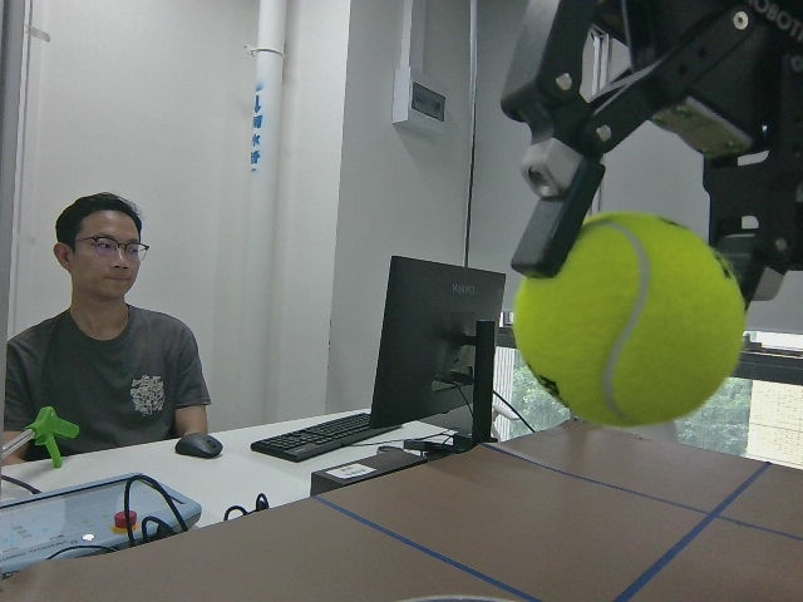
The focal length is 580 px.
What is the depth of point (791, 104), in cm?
24.8
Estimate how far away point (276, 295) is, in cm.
259.1
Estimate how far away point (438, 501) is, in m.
0.808
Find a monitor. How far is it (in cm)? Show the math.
Location: (442, 306)
Edge pixels: (431, 415), (451, 265)
Size in the image = √((451 − 431)² + (415 − 265)²) = 151 px
True size ≈ 31.6 cm
Depth = focal length × true size ÷ size in the image = 580 × 31.6 ÷ 151 = 121.4 cm
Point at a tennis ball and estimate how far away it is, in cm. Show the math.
Location: (631, 335)
Edge pixels: (569, 257), (708, 397)
Size in the image = √((708 − 569)² + (397 − 257)²) = 197 px
True size ≈ 8.3 cm
Depth = focal length × true size ÷ size in the image = 580 × 8.3 ÷ 197 = 24.4 cm
